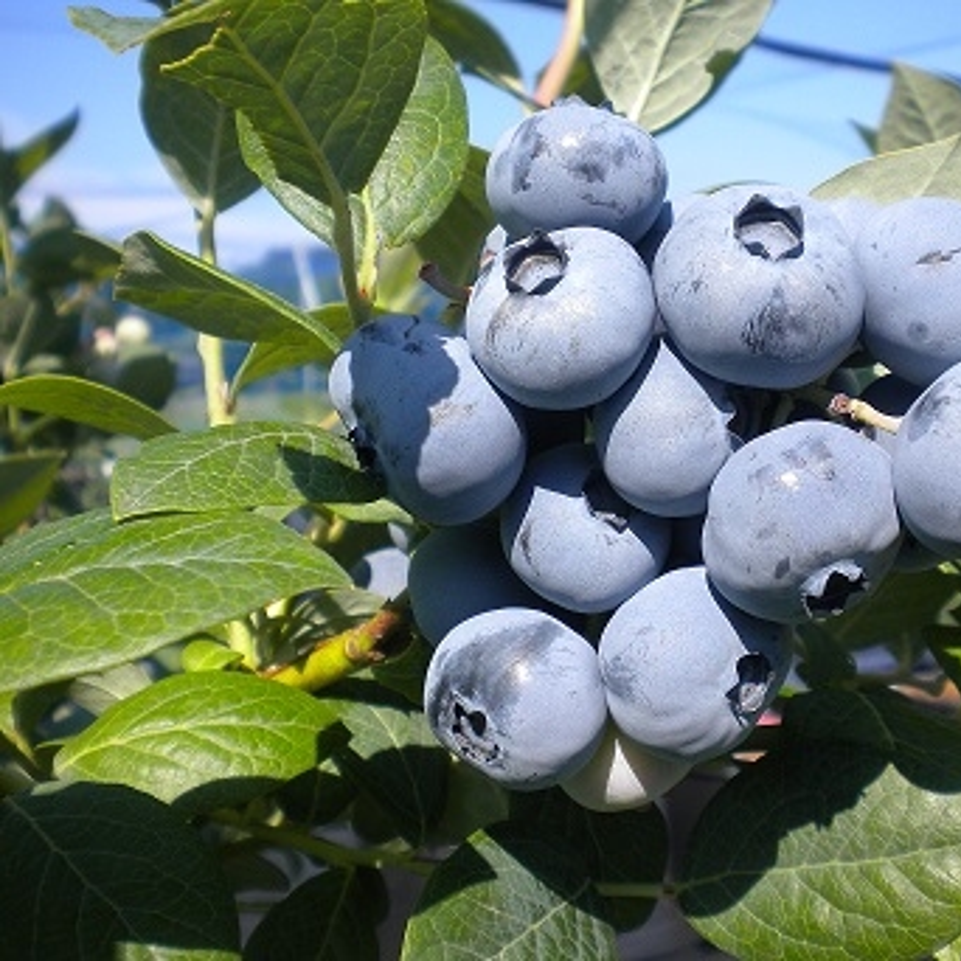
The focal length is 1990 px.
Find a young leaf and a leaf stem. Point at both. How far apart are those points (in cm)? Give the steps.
Young leaf: at (203, 740), depth: about 18.1 cm
Leaf stem: at (209, 341), depth: about 23.6 cm
Difference in the image plane: about 4.2 cm
Depth difference = 23.6 - 18.1 = 5.5 cm
Straight-line distance = sqrt(difference in the image plane^2 + depth difference^2) = sqrt(4.2^2 + 5.5^2) = 6.9 cm
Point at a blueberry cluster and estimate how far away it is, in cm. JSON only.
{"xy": [684, 448], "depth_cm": 15.6}
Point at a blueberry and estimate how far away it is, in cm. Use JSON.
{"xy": [428, 420], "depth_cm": 15.8}
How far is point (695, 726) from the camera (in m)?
0.158
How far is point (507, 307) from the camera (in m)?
0.156
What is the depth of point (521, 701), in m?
0.157
